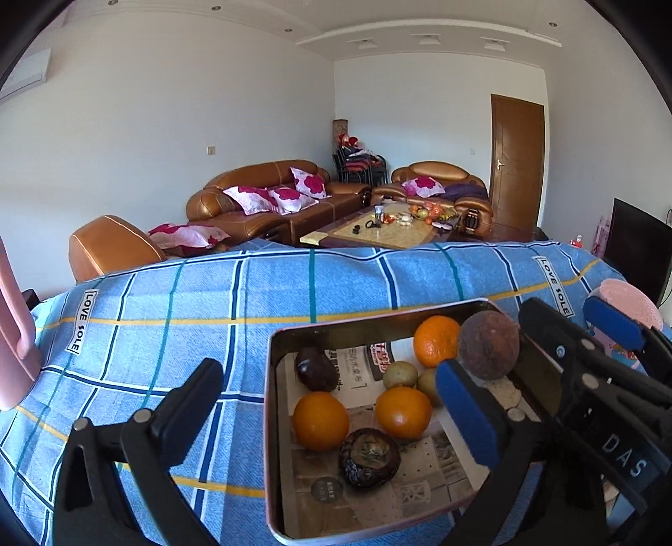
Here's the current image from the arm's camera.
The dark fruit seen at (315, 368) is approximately three centimetres in width.
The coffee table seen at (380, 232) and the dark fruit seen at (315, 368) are one hundred forty-two centimetres apart.
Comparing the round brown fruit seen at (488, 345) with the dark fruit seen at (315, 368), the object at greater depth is the dark fruit.
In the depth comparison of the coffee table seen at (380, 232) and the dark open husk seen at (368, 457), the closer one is the dark open husk.
